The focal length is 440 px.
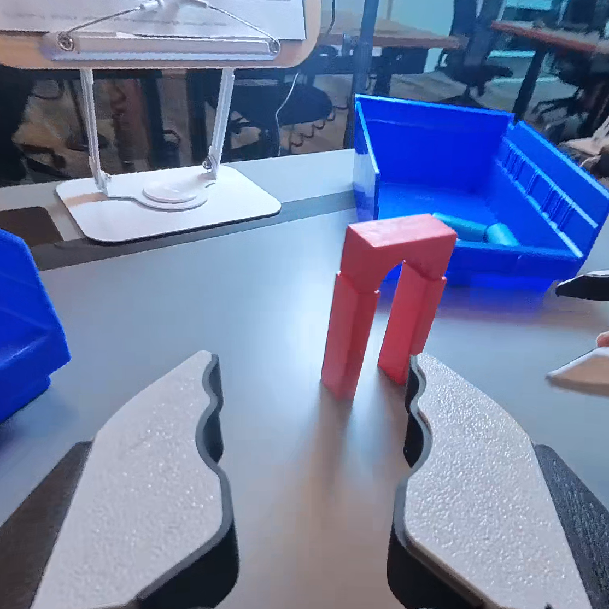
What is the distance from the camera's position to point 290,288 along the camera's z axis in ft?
1.410

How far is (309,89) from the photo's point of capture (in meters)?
2.365

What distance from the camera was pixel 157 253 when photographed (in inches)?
18.04

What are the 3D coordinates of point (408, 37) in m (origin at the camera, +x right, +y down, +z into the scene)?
(0.436, -1.060, 2.067)

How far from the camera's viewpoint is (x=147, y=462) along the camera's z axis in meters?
0.082

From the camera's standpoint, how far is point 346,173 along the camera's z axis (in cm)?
69.9

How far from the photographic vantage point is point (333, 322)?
29.3cm

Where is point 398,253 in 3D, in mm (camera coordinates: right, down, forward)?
(53, -25, 253)

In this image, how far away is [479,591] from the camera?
56 millimetres

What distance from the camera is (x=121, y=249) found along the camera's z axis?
46.0 cm

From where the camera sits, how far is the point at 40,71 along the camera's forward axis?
59.86 inches
